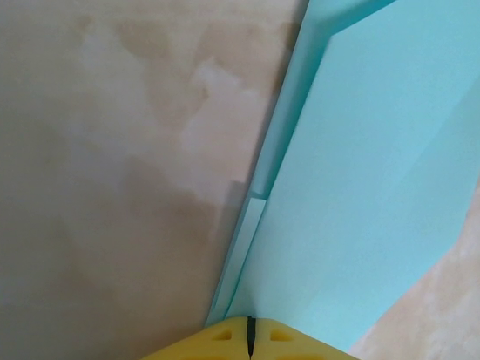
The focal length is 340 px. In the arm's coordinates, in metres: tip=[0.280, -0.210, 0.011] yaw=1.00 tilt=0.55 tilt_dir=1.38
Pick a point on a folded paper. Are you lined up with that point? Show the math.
Folded paper: at (384, 192)
Spot straight below the gripper: (247, 333)
Gap right in the image ≈ 0.046 m
Gap up in the image ≈ 0.036 m
Image right, in the arm's axes = (cos(yaw), sin(yaw)) = (cos(1.00), sin(1.00)) = (0.540, 0.841)
Image up, in the arm's axes = (-sin(yaw), cos(yaw)) = (-0.841, 0.540)
Move = gap right × image right + gap up × image up = 0.046 × (0.540, 0.841) + 0.036 × (-0.841, 0.540) = (-0.005, 0.058) m
Goal = tip + move = (0.280, -0.210) + (-0.005, 0.058) = (0.275, -0.152) m
Distance to move = √((-0.005)² + 0.058²) = 0.058 m
Lined up (within 0.02 m)? 0.058 ≥ 0.02, so no
